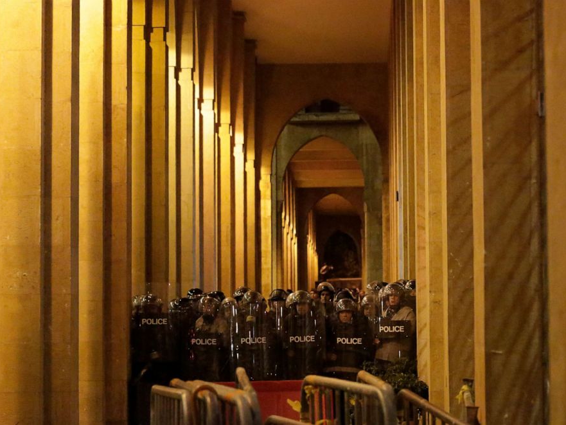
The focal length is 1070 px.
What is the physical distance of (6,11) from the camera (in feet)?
36.4

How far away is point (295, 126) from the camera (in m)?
40.3

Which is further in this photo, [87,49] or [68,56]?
[87,49]

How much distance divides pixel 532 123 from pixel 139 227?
1097 centimetres

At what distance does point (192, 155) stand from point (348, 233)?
168 ft

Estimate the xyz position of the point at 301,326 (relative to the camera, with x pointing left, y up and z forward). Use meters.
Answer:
(-0.24, -1.50, 14.01)

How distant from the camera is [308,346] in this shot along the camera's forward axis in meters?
14.0

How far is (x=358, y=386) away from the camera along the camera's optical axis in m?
6.48

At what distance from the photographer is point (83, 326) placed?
46.4 ft

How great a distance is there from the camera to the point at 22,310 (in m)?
10.8

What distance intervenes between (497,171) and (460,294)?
2348 mm

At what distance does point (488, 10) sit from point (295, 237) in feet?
152

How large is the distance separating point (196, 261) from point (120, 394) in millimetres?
7688

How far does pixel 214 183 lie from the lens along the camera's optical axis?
24.6 meters

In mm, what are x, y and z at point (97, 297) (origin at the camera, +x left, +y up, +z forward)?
(2461, -1124, 14186)

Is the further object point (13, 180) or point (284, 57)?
point (284, 57)

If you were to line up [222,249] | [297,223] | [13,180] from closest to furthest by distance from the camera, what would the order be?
[13,180] < [222,249] < [297,223]

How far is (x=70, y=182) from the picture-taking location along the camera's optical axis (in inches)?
472

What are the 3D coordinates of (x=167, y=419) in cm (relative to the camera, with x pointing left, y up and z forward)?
(81, -145, 751)

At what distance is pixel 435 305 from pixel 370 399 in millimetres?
5157

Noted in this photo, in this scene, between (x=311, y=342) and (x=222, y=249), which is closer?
(x=311, y=342)

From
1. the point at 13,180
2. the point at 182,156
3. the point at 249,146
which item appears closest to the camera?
the point at 13,180

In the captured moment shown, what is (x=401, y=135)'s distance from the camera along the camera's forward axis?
69.0ft
